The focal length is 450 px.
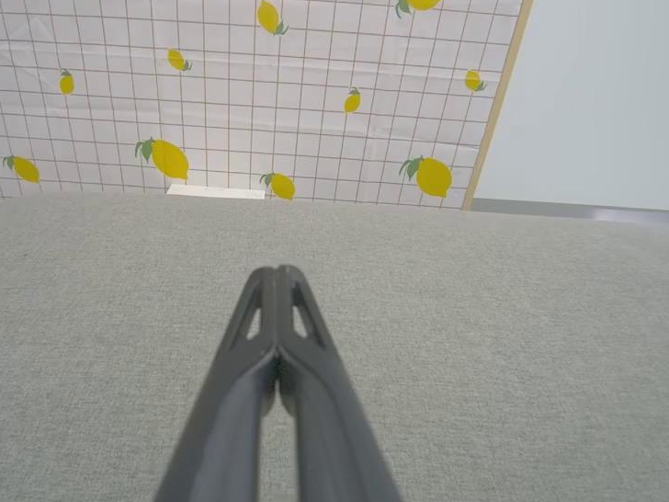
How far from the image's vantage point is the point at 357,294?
35.4cm

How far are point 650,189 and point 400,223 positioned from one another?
113.3 cm

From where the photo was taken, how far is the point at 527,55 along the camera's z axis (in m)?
1.06

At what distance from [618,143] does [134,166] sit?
1178 millimetres

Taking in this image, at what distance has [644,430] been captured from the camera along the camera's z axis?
11.44 inches

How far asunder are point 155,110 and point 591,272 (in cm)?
81.1

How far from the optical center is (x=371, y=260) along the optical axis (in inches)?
15.72

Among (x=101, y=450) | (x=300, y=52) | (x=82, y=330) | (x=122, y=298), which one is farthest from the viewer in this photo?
(x=300, y=52)

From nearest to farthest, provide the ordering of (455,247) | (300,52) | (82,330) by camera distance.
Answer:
1. (82,330)
2. (455,247)
3. (300,52)

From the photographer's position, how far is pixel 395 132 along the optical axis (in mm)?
971

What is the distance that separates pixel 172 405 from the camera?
0.25 m

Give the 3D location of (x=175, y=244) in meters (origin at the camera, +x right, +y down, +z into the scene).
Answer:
(-0.142, -0.007, 0.386)

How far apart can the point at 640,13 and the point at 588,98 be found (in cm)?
19.2

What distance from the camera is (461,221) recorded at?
49.3 cm

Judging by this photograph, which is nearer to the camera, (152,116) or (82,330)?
(82,330)

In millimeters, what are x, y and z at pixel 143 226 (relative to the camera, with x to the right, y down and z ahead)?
(-182, -24, 407)

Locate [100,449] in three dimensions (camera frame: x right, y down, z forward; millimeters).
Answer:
(-125, 108, 223)

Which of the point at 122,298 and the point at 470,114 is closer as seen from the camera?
the point at 122,298

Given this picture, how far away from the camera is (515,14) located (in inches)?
34.67

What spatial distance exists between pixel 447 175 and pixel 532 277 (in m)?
0.66

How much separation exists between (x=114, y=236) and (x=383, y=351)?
0.26 metres

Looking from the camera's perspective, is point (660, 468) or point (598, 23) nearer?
point (660, 468)

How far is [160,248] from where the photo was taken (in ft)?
1.24
